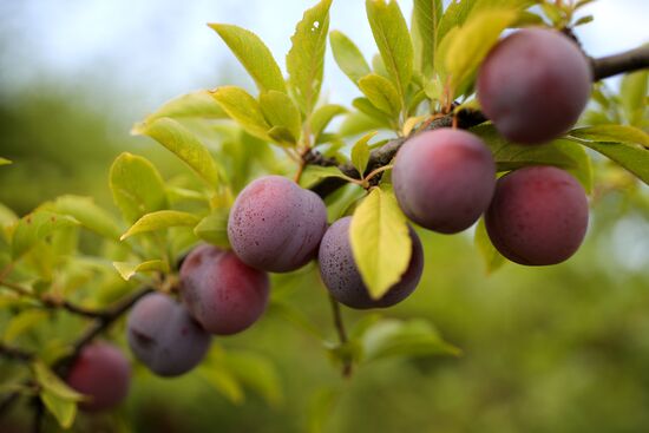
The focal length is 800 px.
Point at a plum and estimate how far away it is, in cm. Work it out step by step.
Location: (351, 276)
Opposite edges: (318, 256), (415, 287)
Apparent size = √((415 − 318)² + (287 − 256)²) = 102 px
Real size ≈ 4.1 cm
Distance from the camera = focal length × real size ÷ apparent size = 800 × 4.1 ÷ 102 = 32.2 cm
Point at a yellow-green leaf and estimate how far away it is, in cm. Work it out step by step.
Location: (380, 241)
Opposite edges: (378, 188), (382, 295)
Apparent size = √((382 − 378)² + (295 − 188)²) = 107 px
Real size ≈ 3.8 cm
Distance from the camera = focal length × real size ÷ apparent size = 800 × 3.8 ÷ 107 = 28.4 cm
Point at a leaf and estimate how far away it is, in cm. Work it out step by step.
Location: (537, 155)
Opposite edges: (471, 131), (591, 168)
Apparent size = √((591 − 471)² + (168 − 131)²) = 126 px
Real size ≈ 5.0 cm
Distance from the camera = focal length × real size ÷ apparent size = 800 × 5.0 ÷ 126 = 31.7 cm
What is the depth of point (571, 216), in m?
0.30
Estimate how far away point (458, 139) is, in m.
0.28
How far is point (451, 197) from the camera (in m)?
0.28
